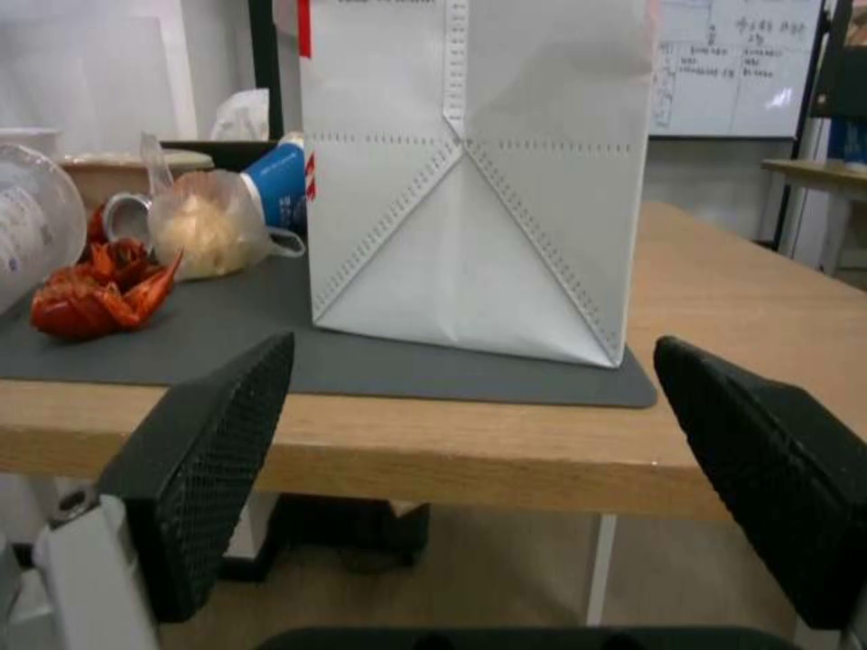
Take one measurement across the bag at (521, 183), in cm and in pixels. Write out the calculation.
Actual span ≈ 18.3 cm
Edge pixels: (307, 183), (640, 183)
Span in pixels = 640 − 307 = 333 px
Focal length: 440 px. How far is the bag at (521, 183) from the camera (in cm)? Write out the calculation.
Distance from the camera = focal length × actual span ÷ span in pixels = 440 × 18.3 ÷ 333 = 24.2 cm
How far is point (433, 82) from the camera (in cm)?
23.2
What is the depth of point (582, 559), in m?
1.146
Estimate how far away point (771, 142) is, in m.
2.644
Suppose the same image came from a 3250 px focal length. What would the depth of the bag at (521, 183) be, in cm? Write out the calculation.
Distance from the camera = focal length × actual span ÷ span in pixels = 3250 × 18.3 ÷ 333 = 178.6 cm
